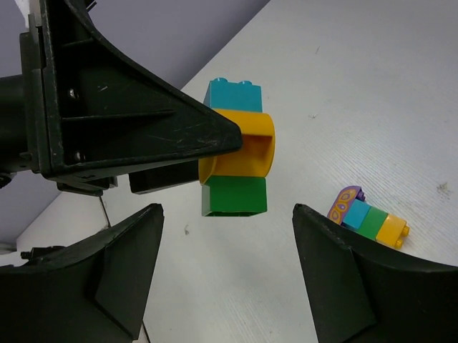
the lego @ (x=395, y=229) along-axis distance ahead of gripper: 7 centimeters
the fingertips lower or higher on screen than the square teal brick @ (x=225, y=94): lower
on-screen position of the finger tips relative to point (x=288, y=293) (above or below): above
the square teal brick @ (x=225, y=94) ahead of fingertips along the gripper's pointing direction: 6 centimeters
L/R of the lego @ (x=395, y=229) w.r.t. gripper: right
